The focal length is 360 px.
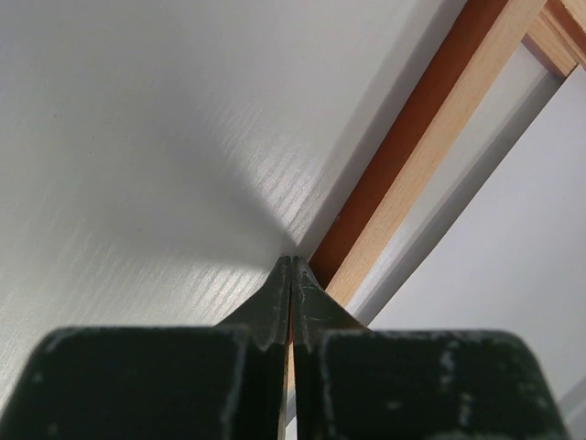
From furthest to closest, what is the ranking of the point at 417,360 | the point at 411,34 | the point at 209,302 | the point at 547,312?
1. the point at 547,312
2. the point at 209,302
3. the point at 411,34
4. the point at 417,360

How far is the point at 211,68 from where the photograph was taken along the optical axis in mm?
107

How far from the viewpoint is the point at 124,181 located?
0.370 ft

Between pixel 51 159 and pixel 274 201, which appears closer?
pixel 51 159

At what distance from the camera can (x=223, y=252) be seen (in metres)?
0.135

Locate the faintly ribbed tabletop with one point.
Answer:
[137, 137]

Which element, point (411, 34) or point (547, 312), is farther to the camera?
point (547, 312)

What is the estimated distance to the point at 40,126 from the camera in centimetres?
10.0

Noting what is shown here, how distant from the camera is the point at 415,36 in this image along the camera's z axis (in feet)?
0.402

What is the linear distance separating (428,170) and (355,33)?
0.054 m

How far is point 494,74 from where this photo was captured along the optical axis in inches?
4.83

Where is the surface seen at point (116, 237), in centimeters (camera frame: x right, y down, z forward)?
(-6.1, 0.5, 12.0)

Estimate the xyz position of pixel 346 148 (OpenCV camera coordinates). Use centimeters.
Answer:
(1.9, -2.7, 13.3)

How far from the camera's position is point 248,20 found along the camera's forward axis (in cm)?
10.4

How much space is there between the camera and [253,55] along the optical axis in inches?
4.29

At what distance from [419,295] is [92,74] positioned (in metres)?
0.166

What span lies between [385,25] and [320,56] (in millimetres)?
25

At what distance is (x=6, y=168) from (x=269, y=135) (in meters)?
0.078
